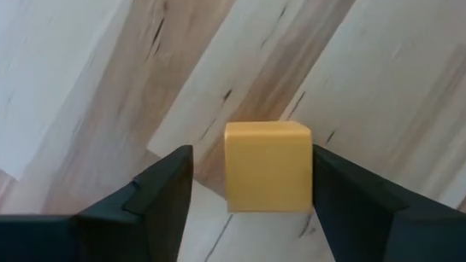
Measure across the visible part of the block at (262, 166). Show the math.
Actual size ≈ 3.0 cm
Edges: (226, 166), (311, 166)
Apparent size = 311 − 226 = 85 px
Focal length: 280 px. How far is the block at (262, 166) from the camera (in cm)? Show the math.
Distance = focal length × actual size ÷ apparent size = 280 × 3.0 ÷ 85 = 9.9 cm
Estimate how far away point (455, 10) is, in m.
0.118
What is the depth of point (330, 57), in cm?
12.2
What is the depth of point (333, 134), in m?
0.124
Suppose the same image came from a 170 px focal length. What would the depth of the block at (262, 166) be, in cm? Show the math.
Distance = focal length × actual size ÷ apparent size = 170 × 3.0 ÷ 85 = 6.0 cm
